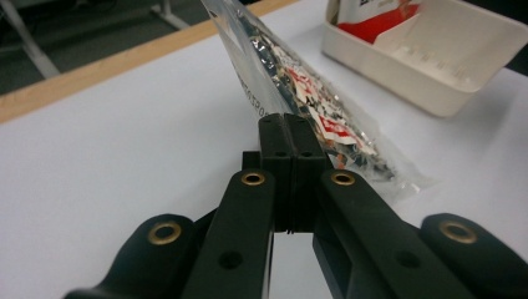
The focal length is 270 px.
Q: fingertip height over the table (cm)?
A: 15
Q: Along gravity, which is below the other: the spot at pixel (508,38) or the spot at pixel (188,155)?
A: spot at pixel (188,155)
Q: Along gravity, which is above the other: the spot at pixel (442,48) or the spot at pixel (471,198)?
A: spot at pixel (442,48)
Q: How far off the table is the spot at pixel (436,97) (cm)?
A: 3
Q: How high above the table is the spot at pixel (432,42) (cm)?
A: 3
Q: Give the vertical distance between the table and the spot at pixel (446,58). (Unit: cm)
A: 2
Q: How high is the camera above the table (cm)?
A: 23
